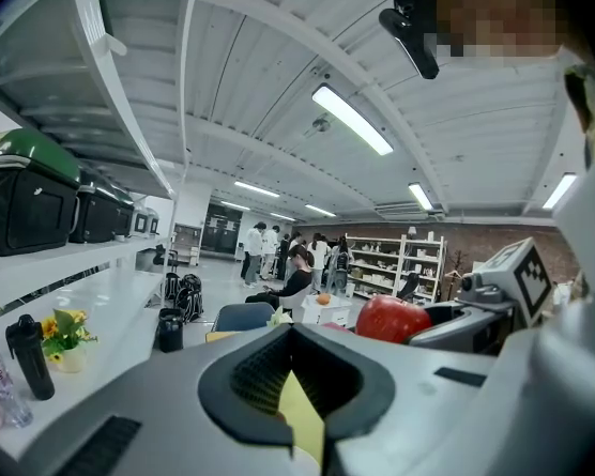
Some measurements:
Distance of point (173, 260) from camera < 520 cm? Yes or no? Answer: Yes.
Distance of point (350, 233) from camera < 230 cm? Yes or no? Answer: No.
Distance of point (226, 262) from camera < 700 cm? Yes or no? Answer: Yes.
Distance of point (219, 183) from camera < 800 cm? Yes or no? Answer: Yes.
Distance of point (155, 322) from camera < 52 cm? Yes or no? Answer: No.
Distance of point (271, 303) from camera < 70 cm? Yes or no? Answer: No.
